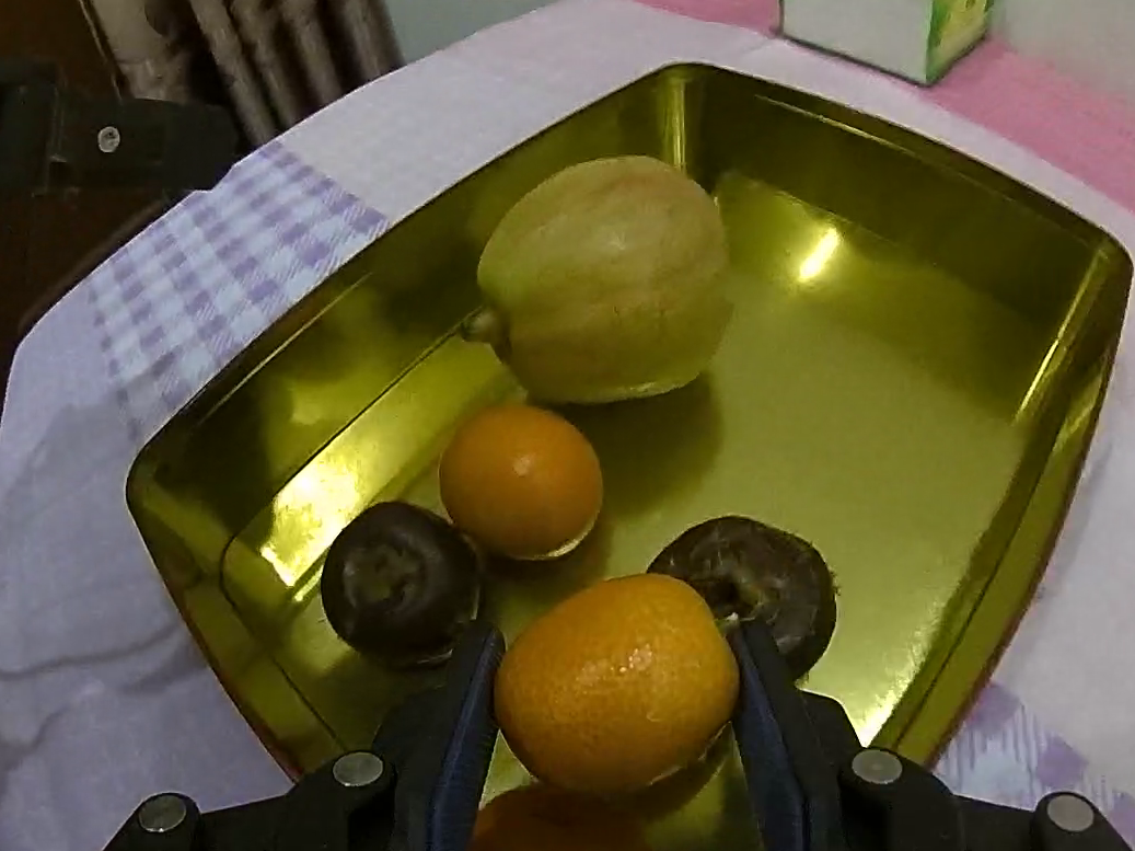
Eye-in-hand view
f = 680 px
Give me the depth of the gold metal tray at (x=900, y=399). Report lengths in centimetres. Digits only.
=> 18.2
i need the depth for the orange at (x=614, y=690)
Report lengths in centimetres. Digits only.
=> 9.4
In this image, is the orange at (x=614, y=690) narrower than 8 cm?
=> yes
